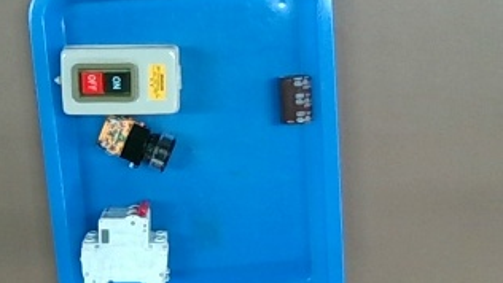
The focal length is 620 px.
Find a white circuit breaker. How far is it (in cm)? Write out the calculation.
Location: (123, 253)
Opposite edges: (81, 246), (167, 244)
Apparent span = √((167 − 81)² + (246 − 244)²) = 86 px
Real span ≈ 7.8 cm
Distance = focal length × real span / apparent span = 620 × 7.8 / 86 = 56.2 cm
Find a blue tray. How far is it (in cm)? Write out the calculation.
Location: (245, 197)
Opposite edges: (46, 157), (338, 135)
Apparent span = √((338 − 46)² + (157 − 135)²) = 293 px
Real span ≈ 26.2 cm
Distance = focal length × real span / apparent span = 620 × 26.2 / 293 = 55.4 cm
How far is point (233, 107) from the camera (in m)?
0.57
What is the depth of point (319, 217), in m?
0.58
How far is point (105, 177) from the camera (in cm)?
58.4
